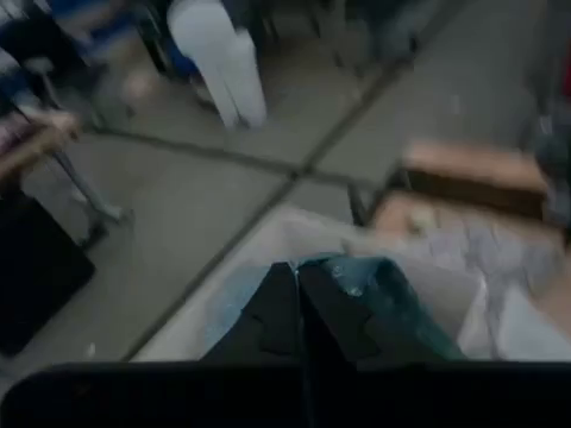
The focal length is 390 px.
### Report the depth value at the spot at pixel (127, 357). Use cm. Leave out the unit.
166.2

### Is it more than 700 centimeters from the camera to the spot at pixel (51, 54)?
No

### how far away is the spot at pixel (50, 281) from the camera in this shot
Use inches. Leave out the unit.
74.9

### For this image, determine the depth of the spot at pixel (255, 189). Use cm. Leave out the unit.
240.7

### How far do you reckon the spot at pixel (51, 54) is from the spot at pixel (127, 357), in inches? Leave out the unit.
110.0

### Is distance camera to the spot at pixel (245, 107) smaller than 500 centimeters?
Yes

